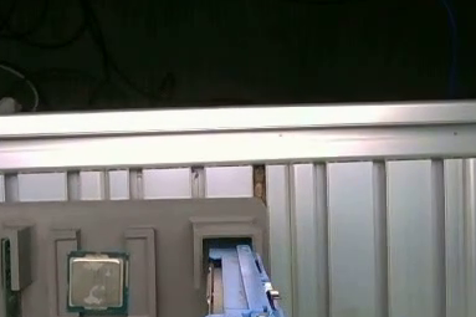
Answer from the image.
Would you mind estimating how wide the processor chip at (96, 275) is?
1.4 in
